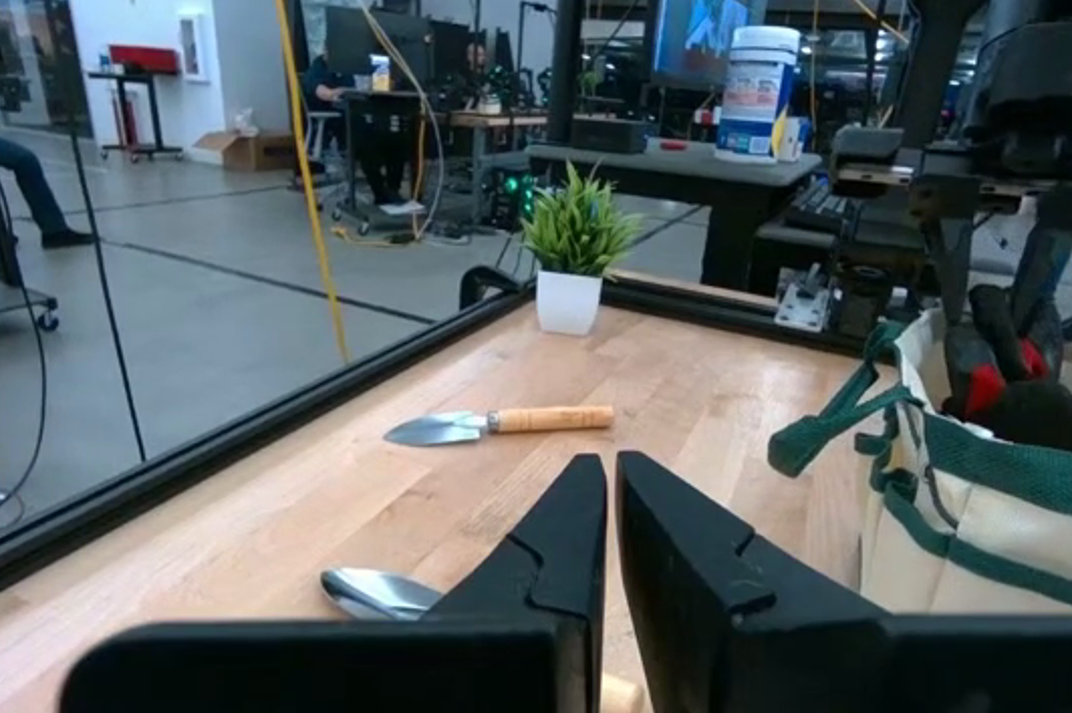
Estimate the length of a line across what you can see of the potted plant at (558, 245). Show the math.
Physical size ~ 9.3 cm
Opposite edges: (525, 229), (605, 268)
Size in pixels = sqrt((605 - 525)**2 + (268 - 229)**2) = 89 px
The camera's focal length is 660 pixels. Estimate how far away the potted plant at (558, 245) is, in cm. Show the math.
Distance = focal length * physical size / size in pixels = 660 * 9.3 / 89 = 69.0 cm
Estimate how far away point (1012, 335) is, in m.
0.311
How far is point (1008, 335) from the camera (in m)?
0.310
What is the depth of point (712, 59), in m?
1.185
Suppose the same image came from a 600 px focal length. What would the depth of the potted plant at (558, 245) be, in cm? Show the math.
Distance = focal length * physical size / size in pixels = 600 * 9.3 / 89 = 62.7 cm
